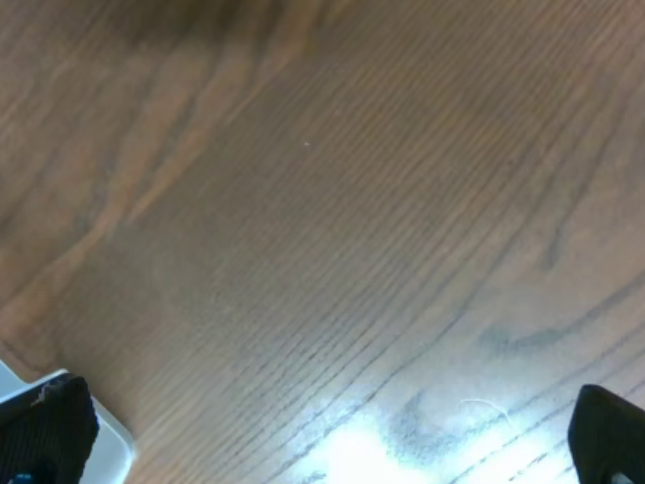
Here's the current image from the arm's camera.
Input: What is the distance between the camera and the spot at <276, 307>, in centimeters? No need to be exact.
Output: 28
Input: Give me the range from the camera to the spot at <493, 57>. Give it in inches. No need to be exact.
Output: 10
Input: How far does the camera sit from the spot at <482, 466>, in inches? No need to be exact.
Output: 11
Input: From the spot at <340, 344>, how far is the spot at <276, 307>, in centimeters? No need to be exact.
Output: 4
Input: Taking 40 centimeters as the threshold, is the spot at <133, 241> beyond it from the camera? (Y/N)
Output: N
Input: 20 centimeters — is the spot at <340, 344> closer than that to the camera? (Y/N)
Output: N
